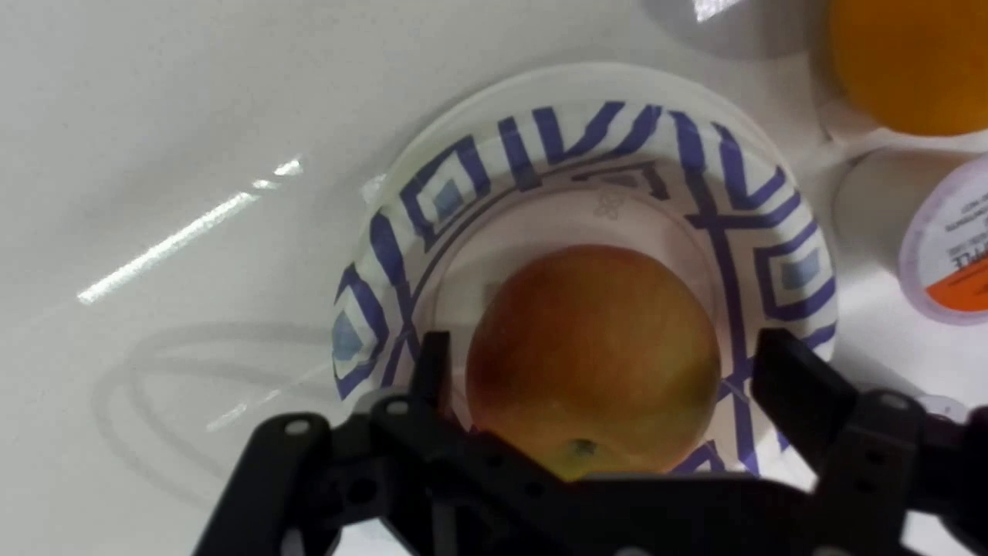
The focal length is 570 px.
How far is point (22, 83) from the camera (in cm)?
16.5
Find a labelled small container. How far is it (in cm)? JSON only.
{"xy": [949, 239], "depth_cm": 14.8}
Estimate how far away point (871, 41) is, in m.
0.140
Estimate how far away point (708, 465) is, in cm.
19.6
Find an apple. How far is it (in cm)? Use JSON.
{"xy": [590, 340], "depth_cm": 14.7}
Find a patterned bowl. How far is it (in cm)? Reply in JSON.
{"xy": [463, 181], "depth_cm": 14.4}
